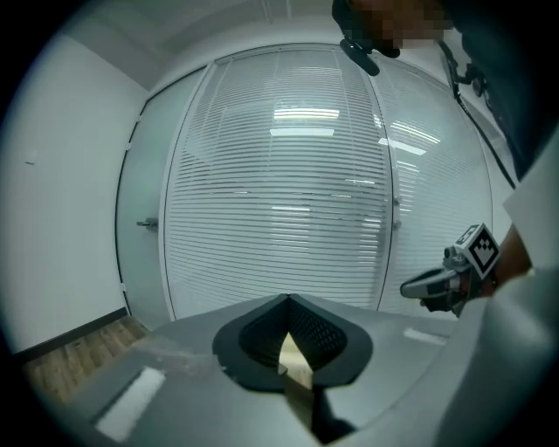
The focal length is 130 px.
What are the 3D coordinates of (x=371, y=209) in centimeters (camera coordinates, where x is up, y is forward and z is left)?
(6.5, 46.2, -35.0)

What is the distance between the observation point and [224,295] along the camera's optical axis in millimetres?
536

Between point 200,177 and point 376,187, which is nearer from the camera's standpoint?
point 376,187

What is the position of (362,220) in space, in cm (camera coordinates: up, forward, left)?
(2.0, 46.8, -31.1)

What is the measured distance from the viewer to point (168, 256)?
562 mm

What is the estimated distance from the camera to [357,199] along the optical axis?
0.469 meters

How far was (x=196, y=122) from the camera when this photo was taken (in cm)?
54.6

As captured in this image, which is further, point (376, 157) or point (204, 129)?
point (204, 129)

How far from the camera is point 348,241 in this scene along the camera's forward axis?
47.7 centimetres

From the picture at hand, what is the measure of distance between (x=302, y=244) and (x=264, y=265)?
178 mm

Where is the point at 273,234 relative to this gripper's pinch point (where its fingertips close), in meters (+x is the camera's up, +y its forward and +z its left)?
(0.019, 0.402, 0.044)

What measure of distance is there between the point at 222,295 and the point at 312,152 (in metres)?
0.741

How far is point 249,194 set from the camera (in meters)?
0.522

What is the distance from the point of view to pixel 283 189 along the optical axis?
19.95 inches

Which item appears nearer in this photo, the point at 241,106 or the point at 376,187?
the point at 376,187

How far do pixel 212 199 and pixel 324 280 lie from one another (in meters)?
0.585

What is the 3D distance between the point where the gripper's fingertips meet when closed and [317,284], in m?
0.443

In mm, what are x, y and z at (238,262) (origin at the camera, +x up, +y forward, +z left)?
(-155, 528, 185)

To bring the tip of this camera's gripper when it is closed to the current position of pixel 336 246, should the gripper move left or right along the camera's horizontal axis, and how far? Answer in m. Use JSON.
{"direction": "right", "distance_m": 0.198}

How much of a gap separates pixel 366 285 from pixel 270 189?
561 mm

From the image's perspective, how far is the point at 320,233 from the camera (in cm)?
49.0

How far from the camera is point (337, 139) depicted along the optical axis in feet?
1.548

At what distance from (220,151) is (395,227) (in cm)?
83.8

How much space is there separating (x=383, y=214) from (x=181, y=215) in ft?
2.977

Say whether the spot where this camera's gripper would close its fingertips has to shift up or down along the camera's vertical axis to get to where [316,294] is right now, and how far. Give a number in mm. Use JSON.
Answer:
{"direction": "down", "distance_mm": 228}
